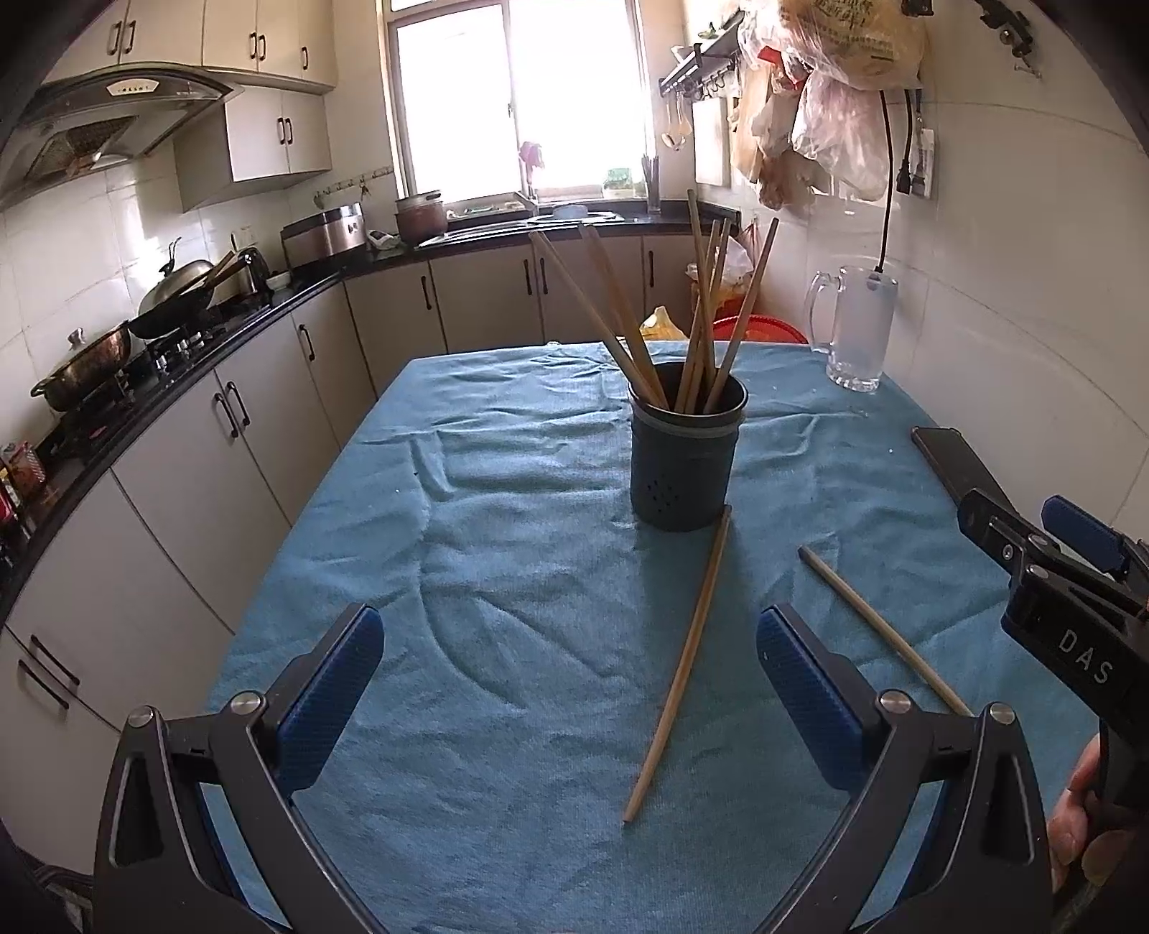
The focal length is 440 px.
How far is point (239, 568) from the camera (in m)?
0.870
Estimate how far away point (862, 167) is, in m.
0.485
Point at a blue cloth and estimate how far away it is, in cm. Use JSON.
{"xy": [468, 799], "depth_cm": 17.9}
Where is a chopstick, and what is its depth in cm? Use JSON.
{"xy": [719, 377], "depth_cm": 29.9}
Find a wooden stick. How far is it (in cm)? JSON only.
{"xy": [724, 523], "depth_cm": 32.2}
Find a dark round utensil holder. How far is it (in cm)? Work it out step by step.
Pixel: (680, 455)
Endpoints: (631, 453), (733, 453)
Size in the image = 733 - 631 = 102 px
Real size ≈ 7.0 cm
Distance from the camera = focal length · real size / size in the image = 440 · 7.0 / 102 = 30.2 cm
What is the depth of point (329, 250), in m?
1.283
